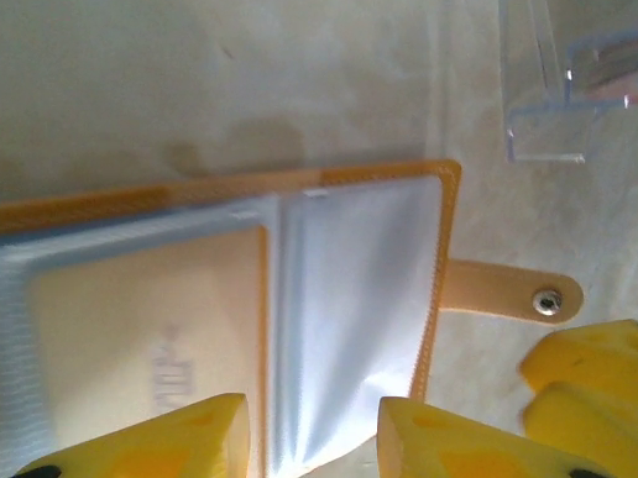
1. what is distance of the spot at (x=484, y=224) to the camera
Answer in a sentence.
It's roughly 202mm from the lens.
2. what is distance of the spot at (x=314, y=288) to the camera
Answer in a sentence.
It's roughly 138mm from the lens.
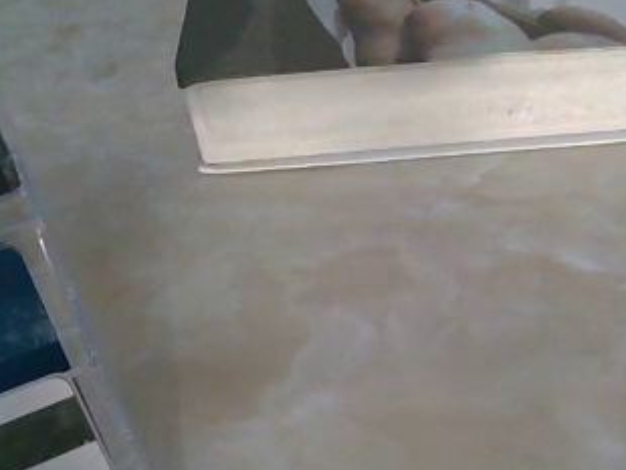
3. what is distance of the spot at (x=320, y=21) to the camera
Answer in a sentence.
It's roughly 299mm from the lens.
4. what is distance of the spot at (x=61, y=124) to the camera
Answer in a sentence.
It's roughly 339mm from the lens.
